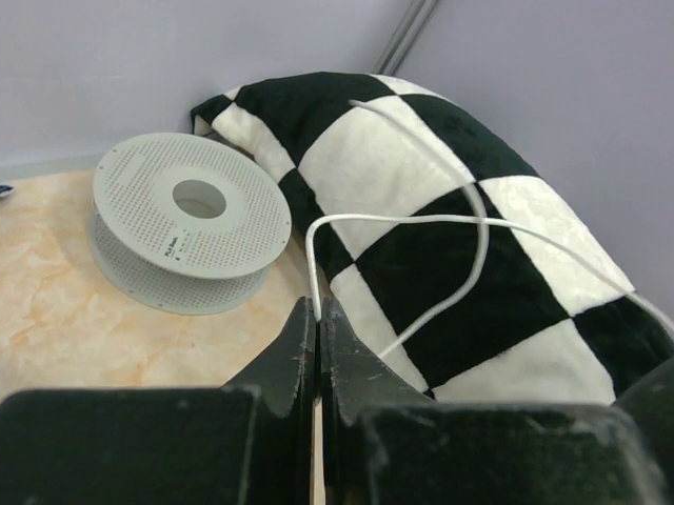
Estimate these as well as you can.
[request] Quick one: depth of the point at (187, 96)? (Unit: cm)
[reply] 57.6 centimeters
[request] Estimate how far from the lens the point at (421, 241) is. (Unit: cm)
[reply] 43.7 centimeters
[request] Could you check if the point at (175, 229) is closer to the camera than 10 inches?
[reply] no
